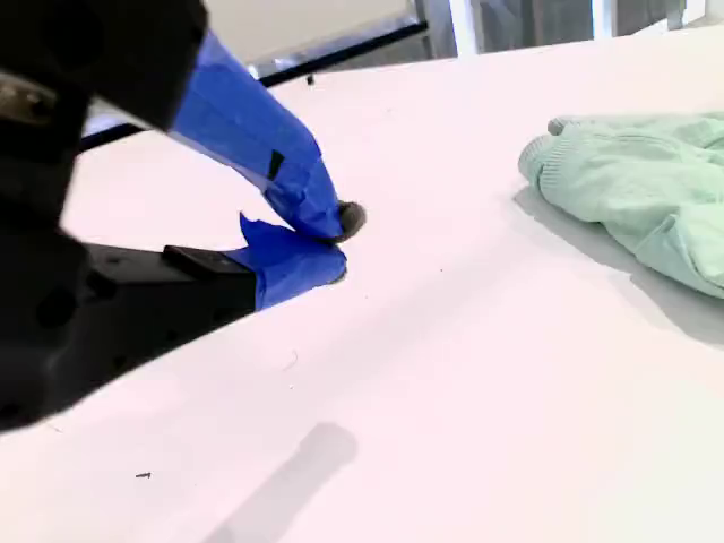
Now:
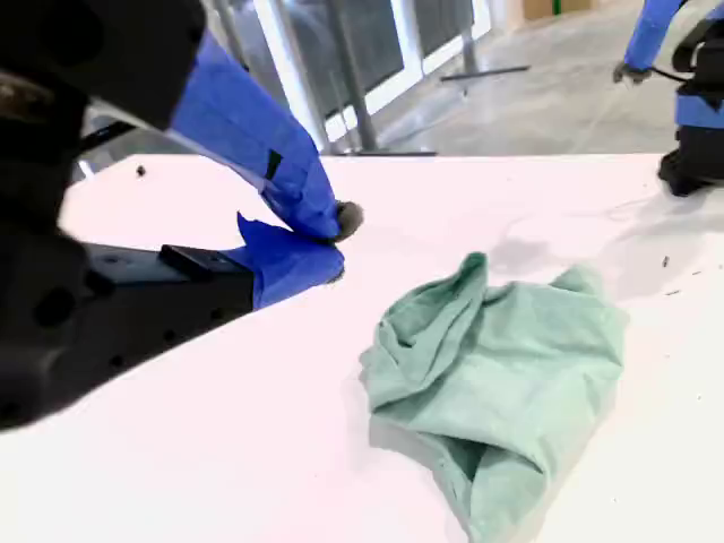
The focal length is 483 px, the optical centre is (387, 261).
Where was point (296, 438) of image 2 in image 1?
[373, 316]
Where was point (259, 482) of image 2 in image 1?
[312, 346]
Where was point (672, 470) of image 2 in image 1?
out of view
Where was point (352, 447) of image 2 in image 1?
[442, 333]
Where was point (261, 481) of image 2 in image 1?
[315, 345]
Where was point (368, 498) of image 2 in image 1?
[448, 385]
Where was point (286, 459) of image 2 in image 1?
[353, 332]
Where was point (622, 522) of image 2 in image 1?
out of view
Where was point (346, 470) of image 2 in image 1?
[427, 353]
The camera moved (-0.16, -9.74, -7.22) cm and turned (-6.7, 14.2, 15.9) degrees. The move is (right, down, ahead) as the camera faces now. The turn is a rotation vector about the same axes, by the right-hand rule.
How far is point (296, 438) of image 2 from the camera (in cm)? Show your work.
In image 1: (373, 316)
Lens distortion: too large to triangulate
Depth by eye ≈ 27.0 cm
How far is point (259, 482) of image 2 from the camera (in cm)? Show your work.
In image 1: (312, 346)
Lens distortion: too large to triangulate
Depth by eye ≈ 25.6 cm
